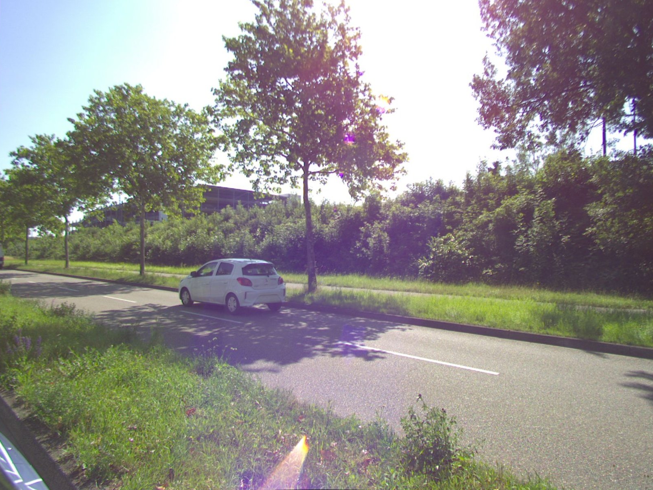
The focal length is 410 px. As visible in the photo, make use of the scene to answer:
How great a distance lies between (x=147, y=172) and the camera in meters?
21.7

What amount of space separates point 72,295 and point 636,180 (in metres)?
22.0

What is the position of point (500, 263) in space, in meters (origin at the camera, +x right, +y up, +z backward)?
(9.08, -0.93, -21.30)

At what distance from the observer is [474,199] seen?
27.4 meters

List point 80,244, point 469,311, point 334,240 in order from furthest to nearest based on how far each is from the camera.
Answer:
point 80,244 → point 334,240 → point 469,311

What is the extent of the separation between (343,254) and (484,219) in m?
9.48

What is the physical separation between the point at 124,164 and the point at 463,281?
1924 centimetres

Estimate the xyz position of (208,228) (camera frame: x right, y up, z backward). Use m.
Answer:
(-13.76, 1.95, -47.43)

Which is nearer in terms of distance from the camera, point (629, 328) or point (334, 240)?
point (629, 328)

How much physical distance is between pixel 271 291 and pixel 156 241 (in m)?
41.6

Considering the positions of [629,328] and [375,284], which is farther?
[375,284]

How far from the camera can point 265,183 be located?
17358 millimetres

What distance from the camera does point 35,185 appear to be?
110 ft

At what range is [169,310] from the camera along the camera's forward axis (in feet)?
38.8

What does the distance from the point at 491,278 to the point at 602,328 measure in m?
13.2

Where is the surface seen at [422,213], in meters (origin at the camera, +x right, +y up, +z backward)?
(6.43, 2.03, -27.27)

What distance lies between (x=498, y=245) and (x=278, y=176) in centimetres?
1290

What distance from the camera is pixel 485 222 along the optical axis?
79.5ft

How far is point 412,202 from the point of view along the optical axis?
1190 inches

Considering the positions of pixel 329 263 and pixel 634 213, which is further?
pixel 329 263

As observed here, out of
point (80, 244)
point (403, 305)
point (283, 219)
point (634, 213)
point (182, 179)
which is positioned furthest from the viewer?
point (80, 244)

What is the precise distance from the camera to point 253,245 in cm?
3536

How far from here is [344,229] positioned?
99.4 feet
